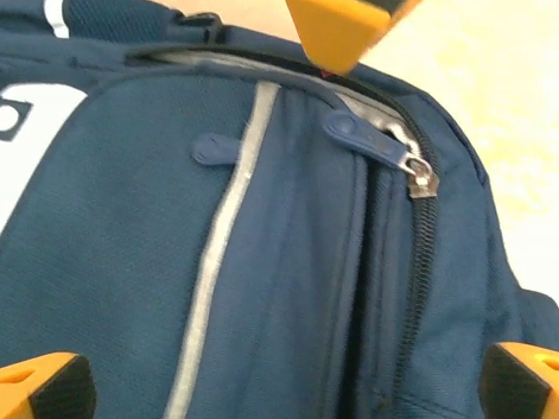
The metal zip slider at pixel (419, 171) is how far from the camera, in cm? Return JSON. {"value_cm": 15.6}
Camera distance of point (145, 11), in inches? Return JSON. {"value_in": 10.8}
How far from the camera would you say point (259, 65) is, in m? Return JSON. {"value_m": 0.207}
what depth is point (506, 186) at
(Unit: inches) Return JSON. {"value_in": 10.5}
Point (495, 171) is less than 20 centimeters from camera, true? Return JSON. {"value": false}
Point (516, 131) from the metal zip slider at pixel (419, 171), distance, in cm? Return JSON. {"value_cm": 16.3}
